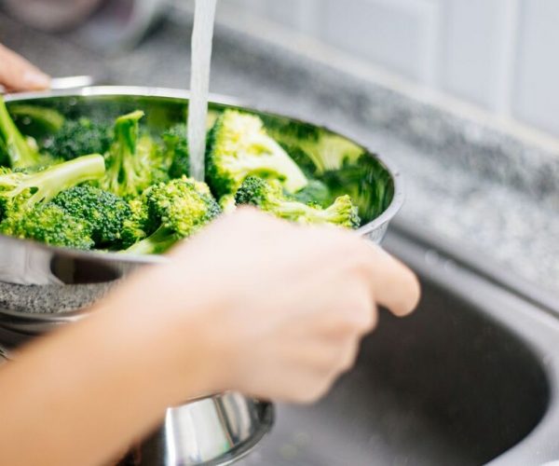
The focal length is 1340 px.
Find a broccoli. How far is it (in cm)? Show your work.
Position in the image: (295, 208)
Endpoints: (238, 191), (360, 221)
Size in pixels = sqrt((360 - 238)^2 + (221 - 191)^2) = 126 px
Real size: about 7.5 cm
Depth = focal length * real size / size in pixels = 1340 * 7.5 / 126 = 79.8 cm
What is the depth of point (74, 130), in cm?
88.4
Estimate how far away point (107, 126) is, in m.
0.914
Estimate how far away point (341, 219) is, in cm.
80.4
